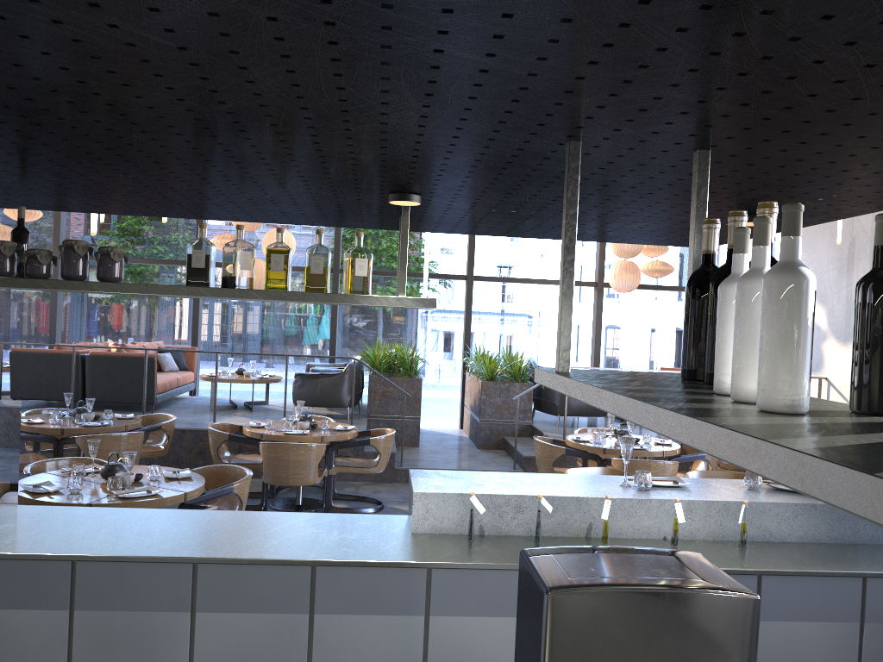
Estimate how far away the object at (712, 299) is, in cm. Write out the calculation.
Endpoints: (742, 210), (704, 384)
Physical span: about 38.4 cm
Apparent span = sqrt((742 - 704)^2 + (384 - 210)^2) = 178 px
Focal length: about 760 px
Distance from the camera = focal length * physical span / apparent span = 760 * 38.4 / 178 = 164.0 cm
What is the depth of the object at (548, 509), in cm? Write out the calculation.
Endpoints: (542, 495), (538, 546)
Physical span: about 22.0 cm
Apparent span = sqrt((542 - 538)^2 + (546 - 495)^2) = 51 px
Distance from the camera = focal length * physical span / apparent span = 760 * 22.0 / 51 = 327.8 cm
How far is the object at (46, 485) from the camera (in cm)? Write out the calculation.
Endpoints: (18, 483), (81, 484)
Physical span: about 36.5 cm
Apparent span = sqrt((81 - 18)^2 + (484 - 483)^2) = 63 px
Distance from the camera = focal length * physical span / apparent span = 760 * 36.5 / 63 = 440.3 cm
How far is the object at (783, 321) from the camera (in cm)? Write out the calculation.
Endpoints: (794, 202), (781, 413)
Physical span: about 31.0 cm
Apparent span = sqrt((794 - 781)^2 + (413 - 202)^2) = 211 px
Distance from the camera = focal length * physical span / apparent span = 760 * 31.0 / 211 = 111.7 cm
